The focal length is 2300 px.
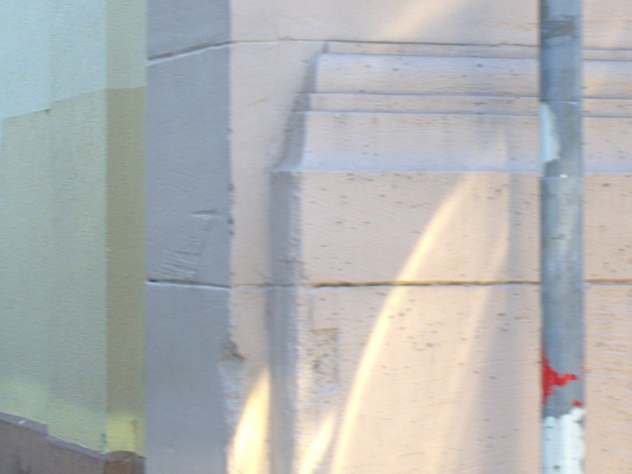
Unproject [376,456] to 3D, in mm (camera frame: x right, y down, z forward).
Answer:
(85, 306, 3246)

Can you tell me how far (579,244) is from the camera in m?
3.31

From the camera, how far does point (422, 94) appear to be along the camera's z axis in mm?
3305

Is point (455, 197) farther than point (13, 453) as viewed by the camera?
No

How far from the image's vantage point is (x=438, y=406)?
3265mm

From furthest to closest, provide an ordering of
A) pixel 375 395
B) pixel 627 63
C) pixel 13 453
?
pixel 13 453, pixel 627 63, pixel 375 395

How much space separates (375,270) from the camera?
128 inches

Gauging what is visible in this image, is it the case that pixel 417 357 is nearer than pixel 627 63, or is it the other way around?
pixel 417 357

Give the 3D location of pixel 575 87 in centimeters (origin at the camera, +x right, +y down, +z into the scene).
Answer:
(38, -22, 336)

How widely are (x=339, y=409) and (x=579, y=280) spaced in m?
0.40

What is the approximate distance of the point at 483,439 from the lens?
10.8 ft

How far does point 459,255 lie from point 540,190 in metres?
0.15

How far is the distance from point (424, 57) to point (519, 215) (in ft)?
0.87

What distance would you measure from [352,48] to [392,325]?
408mm

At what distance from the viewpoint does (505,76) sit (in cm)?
334

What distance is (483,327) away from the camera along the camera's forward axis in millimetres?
3307

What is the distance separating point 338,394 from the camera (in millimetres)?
3238

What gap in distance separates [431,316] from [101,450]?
5.26m

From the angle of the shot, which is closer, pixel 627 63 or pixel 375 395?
pixel 375 395

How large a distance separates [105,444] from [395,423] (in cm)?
525

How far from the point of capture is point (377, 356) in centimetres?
324

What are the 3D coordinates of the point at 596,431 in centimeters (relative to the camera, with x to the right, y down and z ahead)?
(40, 28, 333)

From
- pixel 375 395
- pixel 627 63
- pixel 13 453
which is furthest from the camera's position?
pixel 13 453
